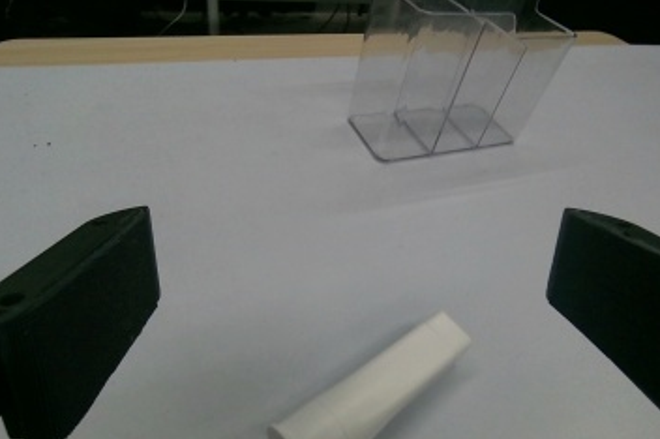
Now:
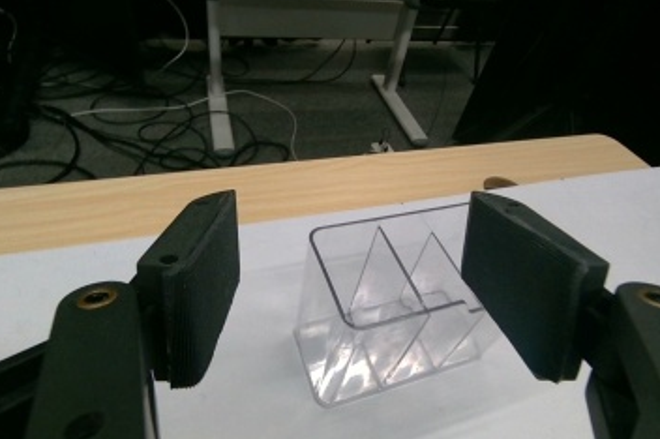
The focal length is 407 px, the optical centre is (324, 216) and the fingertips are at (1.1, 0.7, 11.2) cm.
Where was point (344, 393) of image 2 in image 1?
[400, 152]
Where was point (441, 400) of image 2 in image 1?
[484, 165]
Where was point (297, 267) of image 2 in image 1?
[342, 85]
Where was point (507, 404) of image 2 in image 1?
[540, 171]
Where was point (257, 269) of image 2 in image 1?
[303, 85]
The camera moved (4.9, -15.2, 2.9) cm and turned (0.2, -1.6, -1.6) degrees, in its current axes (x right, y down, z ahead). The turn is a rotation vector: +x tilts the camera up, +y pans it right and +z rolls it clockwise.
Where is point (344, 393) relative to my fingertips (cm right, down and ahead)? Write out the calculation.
In image 1: (400, 152)
Lens distortion: small
Corrected for the turn = (400, 152) rotated by (-0.2, 1.6, 1.6) degrees = (414, 155)
Disparity in y = 155 − 393 = -238 px
Pixels from centre = 155 − 216 = -61 px
Depth = (focal length × move down − pixels from centre × move ahead) ÷ disparity = (407 × (-15.2) − (-61) × 2.9) ÷ (-238) = (-6186.4 − (-176.9)) ÷ (-238) = -6009.5 ÷ (-238) = 25.2 cm
Right of the camera = (x − centre x) × depth ÷ focal length = (344 − 324) × 25.2 ÷ 407 = 1.2 cm
Down from the camera = (y − centre y) × depth ÷ focal length = (393 − 216) × 25.2 ÷ 407 = 11.0 cm
Offset = (right, down, depth) − fingertips = (1.2, 11.0, 25.2) − (1.1, 0.7, 11.2) = (0.1, 10.3, 14.0) cm
If I closed now, would that point be between the fingertips? no
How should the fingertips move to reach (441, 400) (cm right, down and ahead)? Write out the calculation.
In image 1: (484, 165)
Lens distortion: small
Corrected for the turn = (484, 165) rotated by (-0.2, 1.6, 1.6) degrees = (499, 171)
Disparity in y = 171 − 400 = -229 px
Pixels from centre = 171 − 216 = -45 px
Depth = (focal length × move down − pixels from centre × move ahead) ÷ disparity = (407 × (-15.2) − (-45) × 2.9) ÷ (-229) = (-6186.4 − (-130.5)) ÷ (-229) = -6055.9 ÷ (-229) = 26.4 cm
Right of the camera = (x − centre x) × depth ÷ focal length = (441 − 324) × 26.4 ÷ 407 = 7.6 cm
Down from the camera = (y − centre y) × depth ÷ focal length = (400 − 216) × 26.4 ÷ 407 = 11.9 cm
Offset = (right, down, depth) − fingertips = (7.6, 11.9, 26.4) − (1.1, 0.7, 11.2) = (6.5, 11.2, 15.2) cm
If I closed now, would that point be between the fingertips? no
